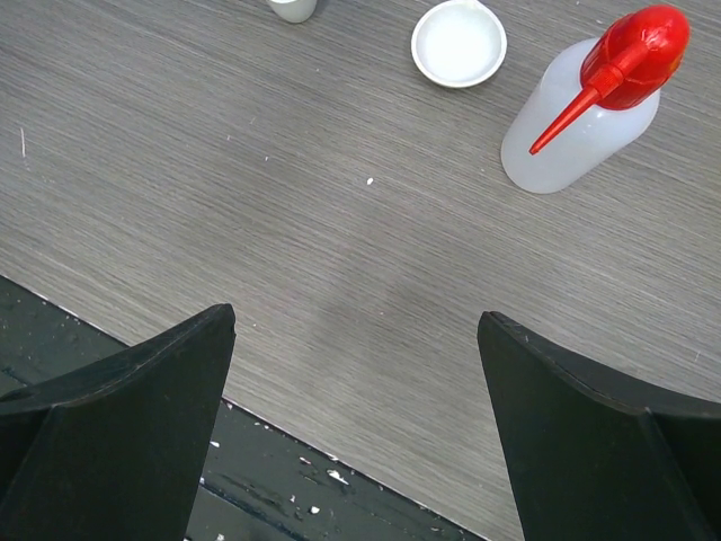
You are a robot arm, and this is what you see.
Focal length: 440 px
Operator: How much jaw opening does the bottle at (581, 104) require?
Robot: 5.6 centimeters
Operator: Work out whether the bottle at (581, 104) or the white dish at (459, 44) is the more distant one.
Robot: the white dish
